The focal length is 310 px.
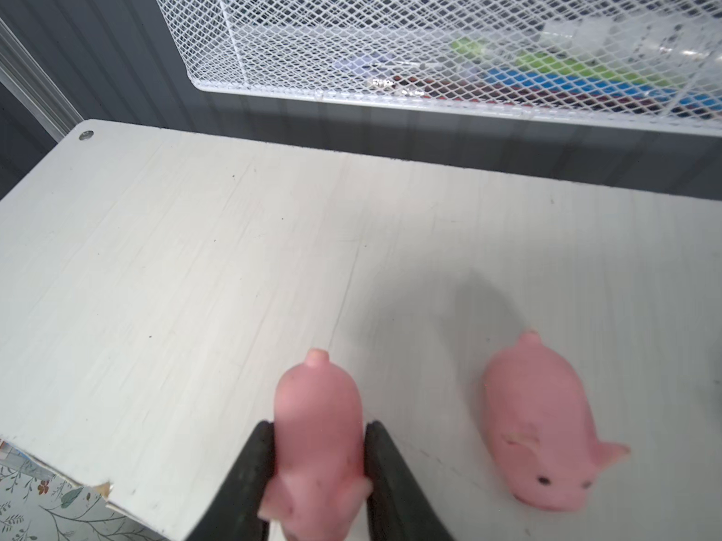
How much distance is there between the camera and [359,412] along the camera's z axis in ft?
0.305

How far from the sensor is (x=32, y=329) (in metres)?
0.145

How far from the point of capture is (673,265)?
157mm

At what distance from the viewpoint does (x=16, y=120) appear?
0.423 meters

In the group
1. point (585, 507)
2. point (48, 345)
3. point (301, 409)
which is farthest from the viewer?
point (48, 345)

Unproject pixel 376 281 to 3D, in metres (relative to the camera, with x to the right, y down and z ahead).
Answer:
(0.006, 0.005, 0.155)

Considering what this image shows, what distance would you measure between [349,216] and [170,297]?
105 mm

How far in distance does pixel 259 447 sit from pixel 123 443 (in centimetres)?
9.0

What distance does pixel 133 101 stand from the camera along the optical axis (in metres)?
0.438

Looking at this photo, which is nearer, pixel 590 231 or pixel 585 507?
pixel 585 507

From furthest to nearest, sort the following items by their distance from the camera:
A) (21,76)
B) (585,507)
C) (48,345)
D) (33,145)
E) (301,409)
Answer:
(33,145) > (21,76) > (48,345) > (585,507) > (301,409)

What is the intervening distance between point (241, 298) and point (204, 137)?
0.136 metres

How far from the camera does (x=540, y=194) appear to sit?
0.179m

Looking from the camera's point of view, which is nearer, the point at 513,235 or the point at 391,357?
the point at 391,357

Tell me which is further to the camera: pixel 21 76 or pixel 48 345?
pixel 21 76

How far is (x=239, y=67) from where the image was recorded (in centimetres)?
21.6

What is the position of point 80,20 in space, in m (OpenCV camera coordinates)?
(-0.358, -0.300, 0.343)

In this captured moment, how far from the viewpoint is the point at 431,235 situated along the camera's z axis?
168 mm

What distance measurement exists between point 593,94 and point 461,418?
7.67 inches

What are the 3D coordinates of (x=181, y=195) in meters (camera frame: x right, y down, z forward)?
(-0.118, -0.046, 0.188)

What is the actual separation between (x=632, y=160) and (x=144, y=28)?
56.9cm

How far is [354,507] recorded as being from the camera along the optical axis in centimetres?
8.2

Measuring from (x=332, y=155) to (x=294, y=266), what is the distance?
81 mm
